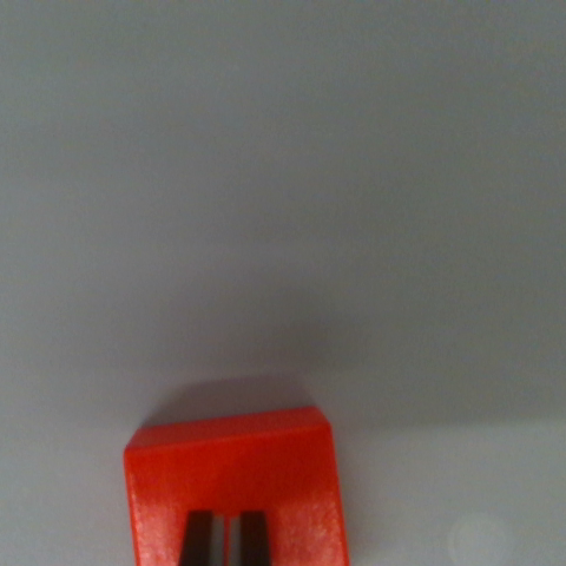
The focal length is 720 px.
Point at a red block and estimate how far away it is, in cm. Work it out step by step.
Position in the image: (269, 462)
Edge pixels: (130, 511), (338, 485)
Size in pixels = √((338 − 130)² + (511 − 485)²) = 210 px
Physical size ≈ 4.4 cm
Distance from the camera = focal length × physical size ÷ size in pixels = 720 × 4.4 ÷ 210 = 15.1 cm
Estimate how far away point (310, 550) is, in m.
0.151
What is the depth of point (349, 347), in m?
0.174
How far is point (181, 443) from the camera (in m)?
0.152
